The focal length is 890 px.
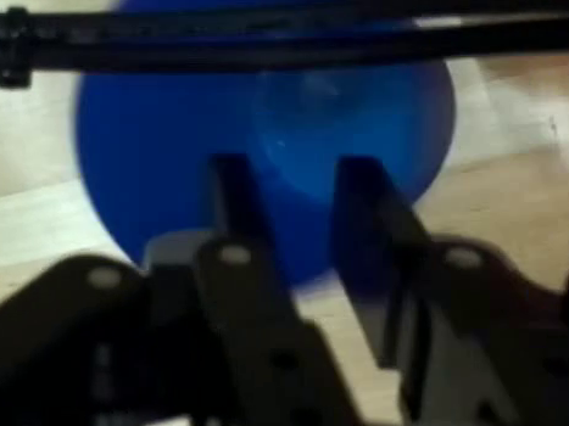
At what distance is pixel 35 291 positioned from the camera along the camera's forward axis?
4.48 inches

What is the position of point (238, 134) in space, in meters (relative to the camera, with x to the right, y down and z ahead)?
(-0.009, -0.016, 0.181)

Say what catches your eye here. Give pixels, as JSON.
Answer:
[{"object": "blurred cup", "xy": [157, 138]}]

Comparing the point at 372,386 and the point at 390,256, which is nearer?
the point at 390,256

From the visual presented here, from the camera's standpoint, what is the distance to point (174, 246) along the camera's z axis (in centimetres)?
14.3

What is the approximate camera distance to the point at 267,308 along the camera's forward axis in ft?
0.373

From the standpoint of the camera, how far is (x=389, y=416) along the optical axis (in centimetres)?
35.6

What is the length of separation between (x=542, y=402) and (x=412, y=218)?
0.054 meters

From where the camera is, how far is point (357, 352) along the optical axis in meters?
0.344

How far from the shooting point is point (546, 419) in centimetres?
9.5

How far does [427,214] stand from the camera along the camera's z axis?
33.0 centimetres

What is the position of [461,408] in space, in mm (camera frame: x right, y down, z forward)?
(21, 23, 116)

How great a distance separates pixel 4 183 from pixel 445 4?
0.200 m

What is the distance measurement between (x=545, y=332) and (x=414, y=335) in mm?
29

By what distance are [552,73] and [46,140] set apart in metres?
0.172

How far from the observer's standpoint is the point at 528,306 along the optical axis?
12.5cm

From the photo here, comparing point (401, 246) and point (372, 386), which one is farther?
point (372, 386)

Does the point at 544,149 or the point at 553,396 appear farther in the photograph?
the point at 544,149
